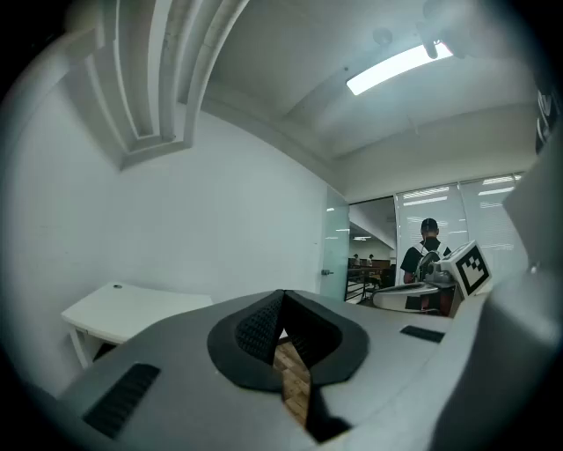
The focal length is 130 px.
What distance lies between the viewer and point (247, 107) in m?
1.480

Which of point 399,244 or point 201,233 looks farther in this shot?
point 399,244

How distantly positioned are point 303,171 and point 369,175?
133.9cm

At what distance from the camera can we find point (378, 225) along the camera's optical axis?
4253 millimetres

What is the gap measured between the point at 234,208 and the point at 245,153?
0.637 m

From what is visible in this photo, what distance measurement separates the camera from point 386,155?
1890 mm

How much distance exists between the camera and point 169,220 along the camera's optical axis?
0.867 meters

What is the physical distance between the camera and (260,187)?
140.2 cm

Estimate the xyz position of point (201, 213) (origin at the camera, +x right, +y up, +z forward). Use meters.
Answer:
(-0.692, 0.097, 1.026)

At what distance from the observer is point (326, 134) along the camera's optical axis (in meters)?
2.107

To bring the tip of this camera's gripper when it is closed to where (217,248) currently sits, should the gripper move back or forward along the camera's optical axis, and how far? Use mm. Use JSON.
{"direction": "forward", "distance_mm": 974}

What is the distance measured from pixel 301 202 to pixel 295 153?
2.919 ft

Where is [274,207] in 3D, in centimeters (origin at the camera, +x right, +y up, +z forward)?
(-8.4, 19.9, 148.8)

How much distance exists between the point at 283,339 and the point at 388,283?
273.5cm

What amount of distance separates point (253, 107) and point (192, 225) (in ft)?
5.901

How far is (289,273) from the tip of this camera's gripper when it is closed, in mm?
1511

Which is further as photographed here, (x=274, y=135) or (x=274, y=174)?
(x=274, y=135)

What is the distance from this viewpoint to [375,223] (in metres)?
4.042

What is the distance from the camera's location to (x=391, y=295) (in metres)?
0.150

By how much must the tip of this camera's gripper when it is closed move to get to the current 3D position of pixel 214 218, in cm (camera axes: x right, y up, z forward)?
(-60.6, 10.7, 98.1)

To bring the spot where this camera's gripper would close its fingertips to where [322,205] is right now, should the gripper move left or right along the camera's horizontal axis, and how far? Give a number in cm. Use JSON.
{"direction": "right", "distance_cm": 62.6}

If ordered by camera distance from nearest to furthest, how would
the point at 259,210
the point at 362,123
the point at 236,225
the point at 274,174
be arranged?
the point at 236,225 < the point at 259,210 < the point at 274,174 < the point at 362,123

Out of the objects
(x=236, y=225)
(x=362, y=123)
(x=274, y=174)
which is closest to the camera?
(x=236, y=225)

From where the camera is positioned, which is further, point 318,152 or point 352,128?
point 318,152

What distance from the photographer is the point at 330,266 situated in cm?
187.0

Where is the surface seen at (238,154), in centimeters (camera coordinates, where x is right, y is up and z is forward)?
(-46.1, 74.8, 127.5)

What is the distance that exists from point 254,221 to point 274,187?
480 mm
